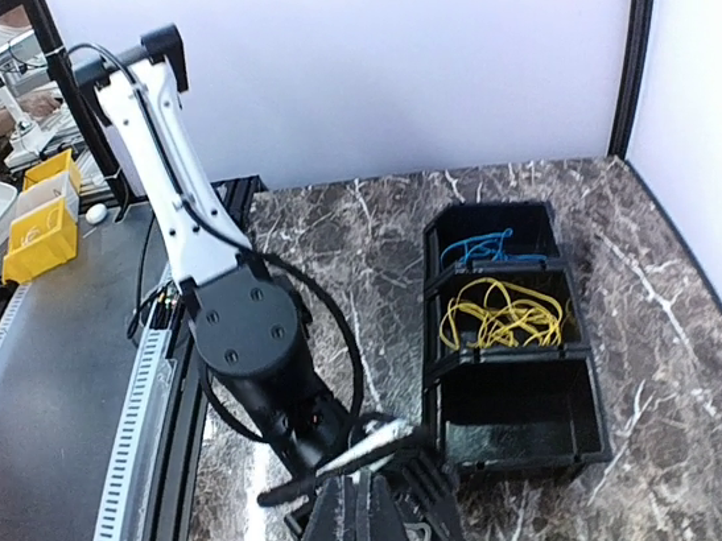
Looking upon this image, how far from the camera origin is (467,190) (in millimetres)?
738

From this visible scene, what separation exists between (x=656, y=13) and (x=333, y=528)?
849 millimetres

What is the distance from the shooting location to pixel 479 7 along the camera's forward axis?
0.619m

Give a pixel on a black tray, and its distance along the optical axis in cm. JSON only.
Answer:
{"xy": [430, 345], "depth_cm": 50.4}

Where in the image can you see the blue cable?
(487, 248)

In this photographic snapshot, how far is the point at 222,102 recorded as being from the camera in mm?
729

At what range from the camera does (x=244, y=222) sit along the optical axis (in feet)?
2.479

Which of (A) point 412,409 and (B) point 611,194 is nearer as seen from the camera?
(A) point 412,409

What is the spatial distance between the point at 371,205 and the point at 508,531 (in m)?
0.532

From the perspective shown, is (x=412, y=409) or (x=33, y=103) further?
(x=33, y=103)

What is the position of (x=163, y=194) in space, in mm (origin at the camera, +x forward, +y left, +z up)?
(304, 143, 55)

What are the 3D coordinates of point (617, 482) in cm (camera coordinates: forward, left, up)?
(38.9, -27.0, -22.3)

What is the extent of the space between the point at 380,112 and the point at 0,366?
807mm

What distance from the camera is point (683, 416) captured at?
1.375 feet

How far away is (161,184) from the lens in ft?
0.995

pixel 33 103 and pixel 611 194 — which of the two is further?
pixel 33 103

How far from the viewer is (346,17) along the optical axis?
63.3 cm

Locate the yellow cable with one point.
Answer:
[504,318]

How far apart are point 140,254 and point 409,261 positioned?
0.471 m

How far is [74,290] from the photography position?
69.8 centimetres
